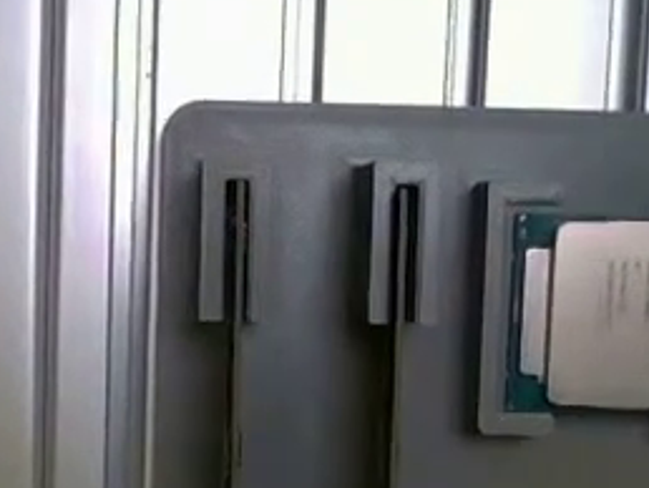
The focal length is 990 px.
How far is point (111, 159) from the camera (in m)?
0.24
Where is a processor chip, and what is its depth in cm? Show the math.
Position in the image: (635, 285)
Opposite edges: (631, 222), (631, 408)
Apparent size = 408 − 222 = 186 px
Real size ≈ 4.2 cm
Depth = focal length × real size ÷ apparent size = 990 × 4.2 ÷ 186 = 22.4 cm
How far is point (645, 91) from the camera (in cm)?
24.0
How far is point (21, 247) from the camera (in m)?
0.24
